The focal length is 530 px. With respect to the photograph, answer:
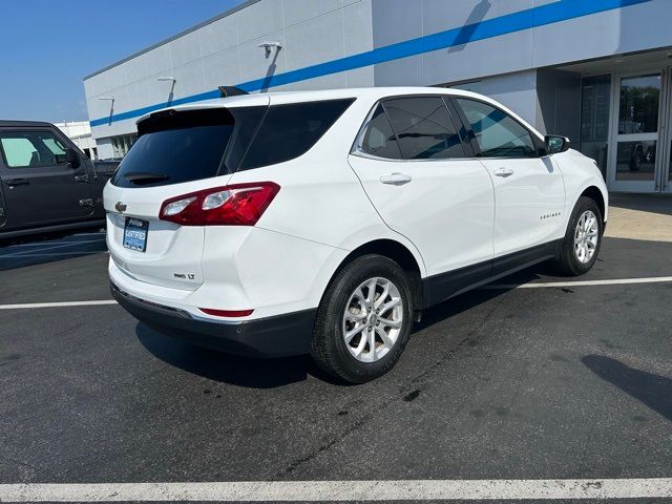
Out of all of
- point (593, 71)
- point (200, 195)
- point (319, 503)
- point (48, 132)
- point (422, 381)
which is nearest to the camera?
point (319, 503)

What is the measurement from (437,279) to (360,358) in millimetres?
876

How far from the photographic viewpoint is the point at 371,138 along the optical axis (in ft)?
11.4

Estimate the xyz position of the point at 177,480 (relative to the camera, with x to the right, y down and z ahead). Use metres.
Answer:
(-0.78, 1.13, 2.62)

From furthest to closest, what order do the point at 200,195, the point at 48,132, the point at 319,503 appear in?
1. the point at 48,132
2. the point at 200,195
3. the point at 319,503

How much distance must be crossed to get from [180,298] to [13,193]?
6008mm

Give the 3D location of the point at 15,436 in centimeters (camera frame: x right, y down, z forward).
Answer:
(-190, 109, 314)

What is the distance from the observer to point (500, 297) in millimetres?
5184

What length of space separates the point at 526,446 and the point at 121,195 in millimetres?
2865

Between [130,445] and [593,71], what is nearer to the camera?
[130,445]

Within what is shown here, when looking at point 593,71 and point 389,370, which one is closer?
point 389,370

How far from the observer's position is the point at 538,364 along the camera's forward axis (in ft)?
12.0

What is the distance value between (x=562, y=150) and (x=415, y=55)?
398 inches

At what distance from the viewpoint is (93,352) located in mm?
4438

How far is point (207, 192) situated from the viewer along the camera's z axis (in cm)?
286

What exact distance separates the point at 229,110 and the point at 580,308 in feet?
11.6

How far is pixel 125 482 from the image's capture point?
2625 millimetres

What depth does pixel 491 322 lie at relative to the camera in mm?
4500

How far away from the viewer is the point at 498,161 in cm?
436

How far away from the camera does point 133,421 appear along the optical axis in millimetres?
3229

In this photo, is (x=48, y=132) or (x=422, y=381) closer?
(x=422, y=381)

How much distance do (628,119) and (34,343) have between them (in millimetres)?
13051

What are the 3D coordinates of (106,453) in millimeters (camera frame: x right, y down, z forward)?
(-1257, 1102, 2900)
